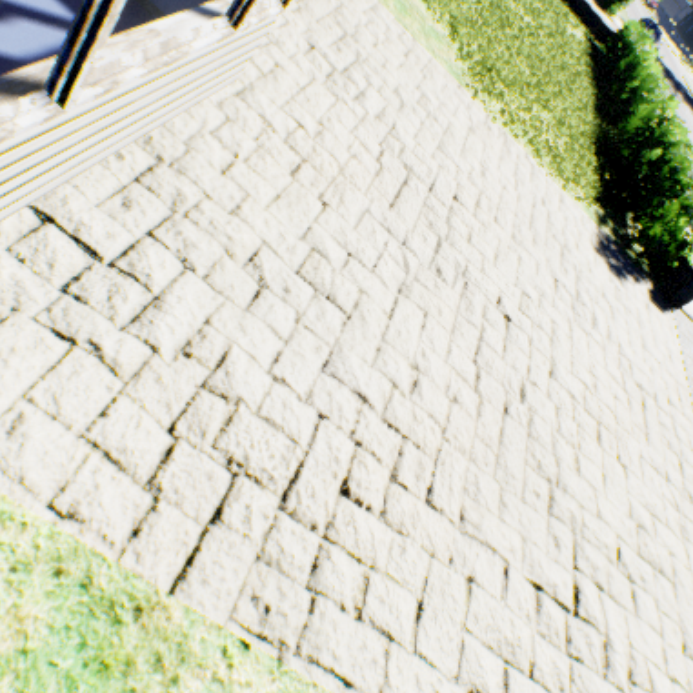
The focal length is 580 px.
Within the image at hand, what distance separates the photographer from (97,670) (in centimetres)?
328

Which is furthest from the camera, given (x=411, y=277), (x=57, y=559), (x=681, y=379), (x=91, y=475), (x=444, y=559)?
(x=681, y=379)

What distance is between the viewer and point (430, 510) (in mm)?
5039

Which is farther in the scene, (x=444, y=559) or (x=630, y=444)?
(x=630, y=444)

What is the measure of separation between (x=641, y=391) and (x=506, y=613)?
5.22 m

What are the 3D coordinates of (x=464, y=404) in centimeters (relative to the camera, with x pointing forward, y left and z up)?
(599, -125, -58)

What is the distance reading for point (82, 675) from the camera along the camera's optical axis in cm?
323

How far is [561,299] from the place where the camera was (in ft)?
28.3

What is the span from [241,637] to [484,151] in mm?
8409

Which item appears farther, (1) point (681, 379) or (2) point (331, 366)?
(1) point (681, 379)

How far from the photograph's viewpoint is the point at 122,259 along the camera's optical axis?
444cm

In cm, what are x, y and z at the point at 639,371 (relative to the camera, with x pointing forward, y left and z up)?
(910, -482, -41)

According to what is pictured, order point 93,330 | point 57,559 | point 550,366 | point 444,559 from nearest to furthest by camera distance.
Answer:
point 57,559
point 93,330
point 444,559
point 550,366

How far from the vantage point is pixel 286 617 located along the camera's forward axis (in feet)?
12.9

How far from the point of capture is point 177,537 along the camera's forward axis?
3778 millimetres

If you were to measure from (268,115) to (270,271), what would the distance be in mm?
2197

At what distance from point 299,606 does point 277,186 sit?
12.4 feet

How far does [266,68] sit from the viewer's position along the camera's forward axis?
679 cm

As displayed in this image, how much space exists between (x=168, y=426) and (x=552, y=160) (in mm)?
10562

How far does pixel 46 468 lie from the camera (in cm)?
355

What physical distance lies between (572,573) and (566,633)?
60 centimetres

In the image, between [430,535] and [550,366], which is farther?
[550,366]

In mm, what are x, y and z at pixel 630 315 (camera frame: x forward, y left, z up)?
(10100, -5233, 568)
